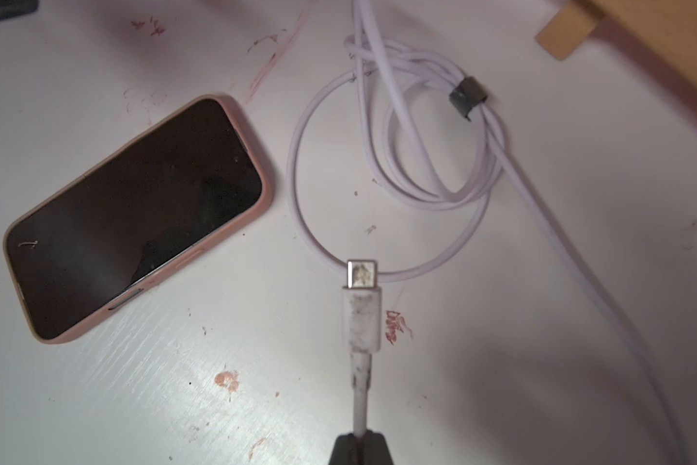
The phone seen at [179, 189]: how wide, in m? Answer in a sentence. To fit around the phone seen at [179, 189], the fingers should spread 0.076 m.
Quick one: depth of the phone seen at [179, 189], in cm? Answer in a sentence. The estimated depth of the phone seen at [179, 189] from the camera is 18.1 cm.
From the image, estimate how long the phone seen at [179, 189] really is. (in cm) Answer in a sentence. Based on the photo, the length of the phone seen at [179, 189] is estimated at 14.9 cm.
